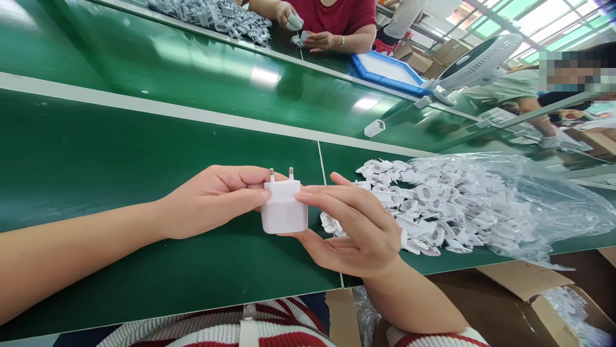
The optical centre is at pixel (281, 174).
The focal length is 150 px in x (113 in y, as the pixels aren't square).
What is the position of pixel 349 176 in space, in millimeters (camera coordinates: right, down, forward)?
(151, 7, 338)

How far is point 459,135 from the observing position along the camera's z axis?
1.241m

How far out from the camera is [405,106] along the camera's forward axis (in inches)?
33.24

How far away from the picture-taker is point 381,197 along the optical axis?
29.7 centimetres

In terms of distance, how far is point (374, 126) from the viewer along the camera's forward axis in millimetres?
440

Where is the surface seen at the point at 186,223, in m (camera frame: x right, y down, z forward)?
(-0.073, 0.050, 0.116)

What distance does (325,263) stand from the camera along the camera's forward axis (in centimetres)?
14.9

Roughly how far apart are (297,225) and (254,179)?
0.073 metres

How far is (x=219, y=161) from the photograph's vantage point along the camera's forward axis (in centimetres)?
26.4

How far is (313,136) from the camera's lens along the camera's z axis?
362mm

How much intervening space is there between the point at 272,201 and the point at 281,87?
3.787ft

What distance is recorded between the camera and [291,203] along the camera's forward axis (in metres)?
0.144

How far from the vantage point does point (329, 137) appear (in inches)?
14.98

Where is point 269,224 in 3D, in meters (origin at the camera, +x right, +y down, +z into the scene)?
(-0.011, 0.064, 0.150)

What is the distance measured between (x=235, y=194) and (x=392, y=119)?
1.202m
